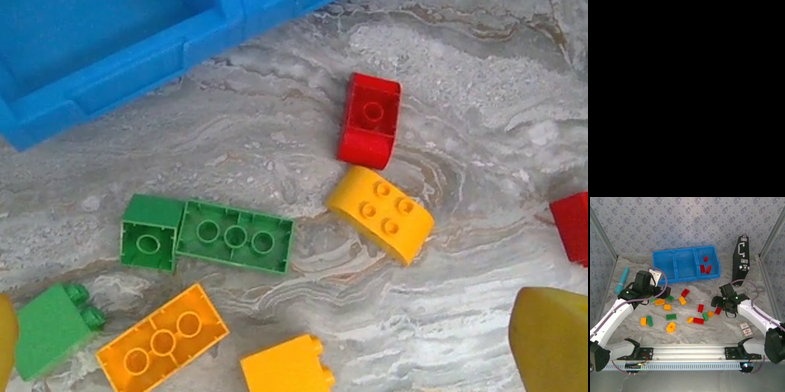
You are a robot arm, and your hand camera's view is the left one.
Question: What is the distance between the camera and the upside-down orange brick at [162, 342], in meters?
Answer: 0.263

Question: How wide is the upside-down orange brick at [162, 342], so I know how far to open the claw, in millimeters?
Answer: 32

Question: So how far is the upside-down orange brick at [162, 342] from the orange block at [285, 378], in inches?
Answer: 2.7

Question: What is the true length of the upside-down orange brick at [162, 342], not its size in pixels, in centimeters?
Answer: 6.4

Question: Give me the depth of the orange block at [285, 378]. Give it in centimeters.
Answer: 24.9

